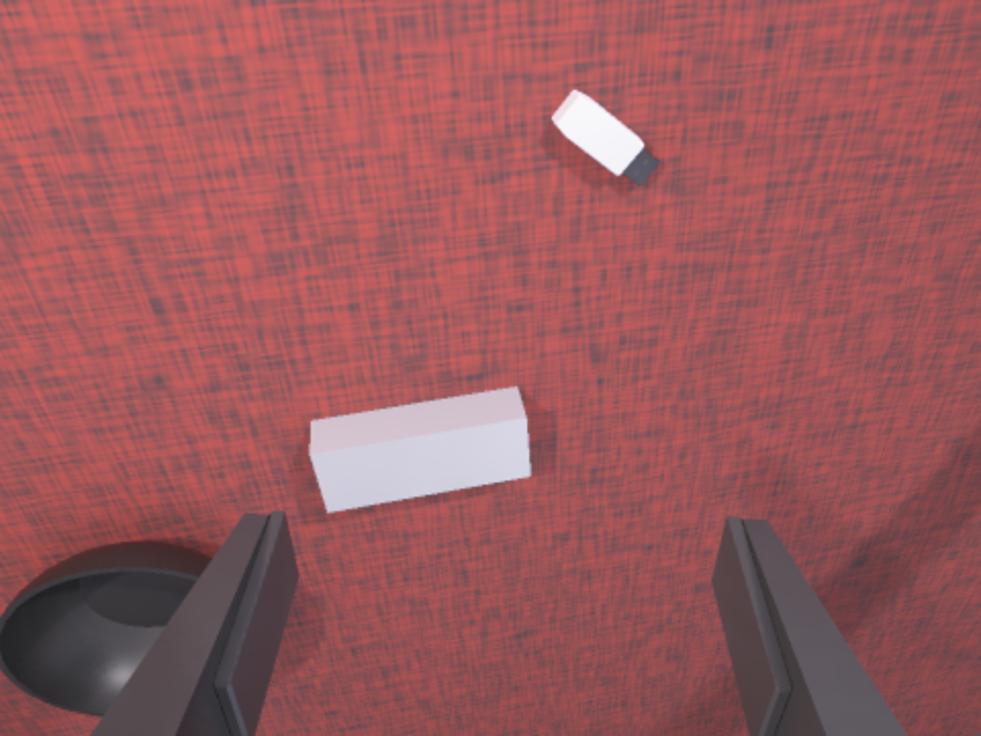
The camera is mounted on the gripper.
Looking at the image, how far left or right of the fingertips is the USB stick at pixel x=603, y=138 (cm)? right: 3.5
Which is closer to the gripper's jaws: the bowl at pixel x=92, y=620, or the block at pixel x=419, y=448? block
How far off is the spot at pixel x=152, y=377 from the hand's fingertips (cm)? 25.9
